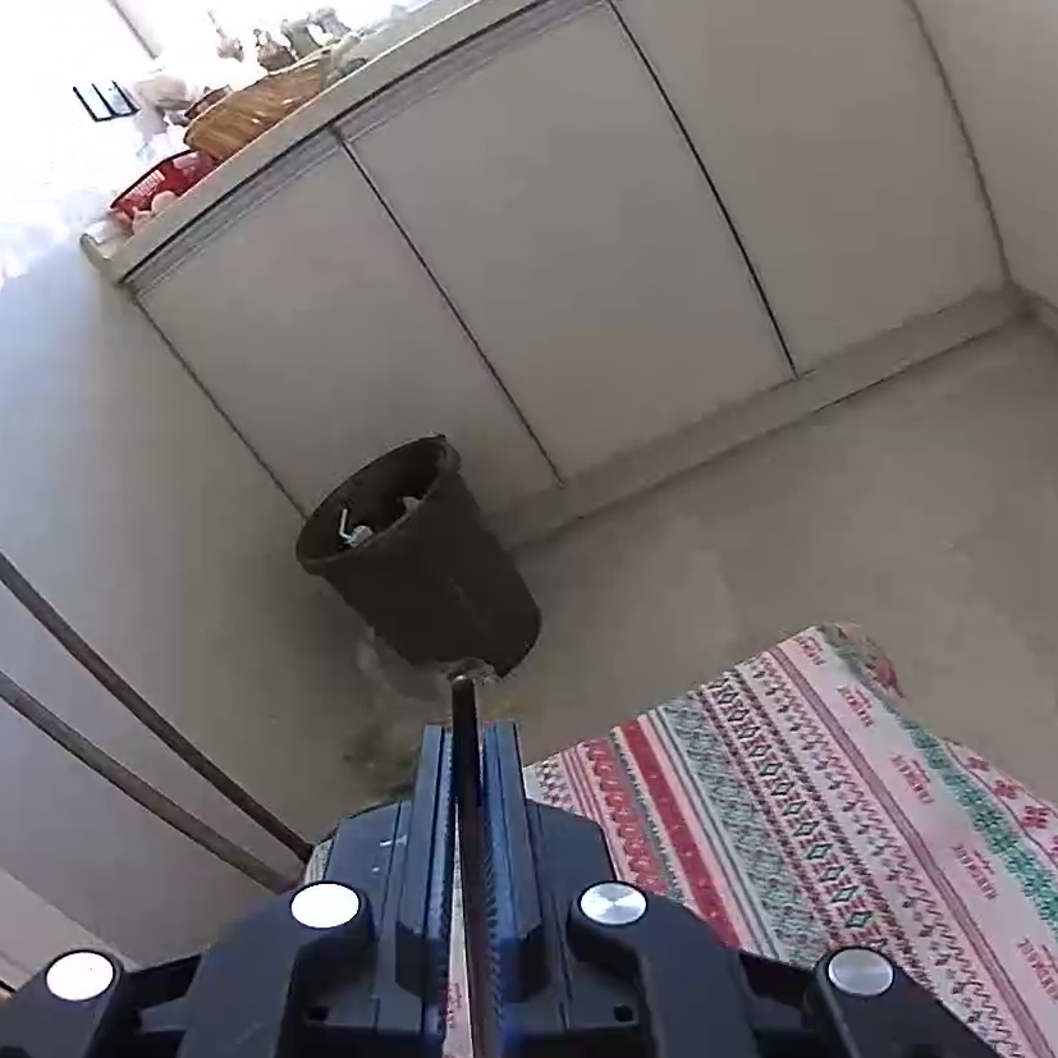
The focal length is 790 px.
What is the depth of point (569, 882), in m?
0.079
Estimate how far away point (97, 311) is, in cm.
101.4
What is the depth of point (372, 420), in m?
1.202
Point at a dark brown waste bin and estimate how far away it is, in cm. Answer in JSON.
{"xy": [429, 576], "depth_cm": 101.8}
